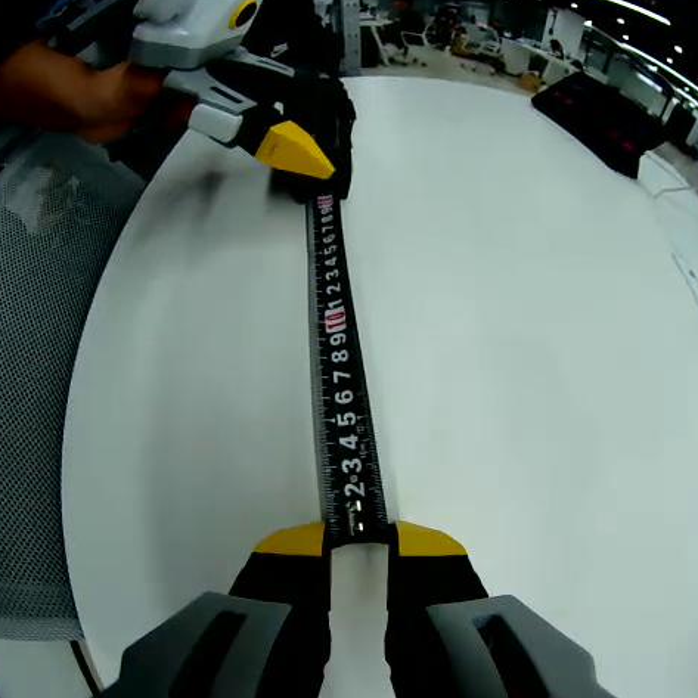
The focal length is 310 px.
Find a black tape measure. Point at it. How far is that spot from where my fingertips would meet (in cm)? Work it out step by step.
Where the fingertips would meet: pixel (370, 511), depth ≈ 12.5 cm
Black tape measure: pixel (349, 465), depth ≈ 11.4 cm
Forward = object depth − fingertip depth = 11.4 − 12.5 = -1.1 cm
Right of the fingertips ≈ -0.8 cm
Down from the fingertips ≈ -2.5 cm
Straight-line distance = √(forward² + right² + down²) = √((-1.1)² + (-0.8)² + (-2.5)²) = 2.8 cm
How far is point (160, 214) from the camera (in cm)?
20.8
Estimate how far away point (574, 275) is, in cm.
17.4
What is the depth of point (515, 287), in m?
0.17
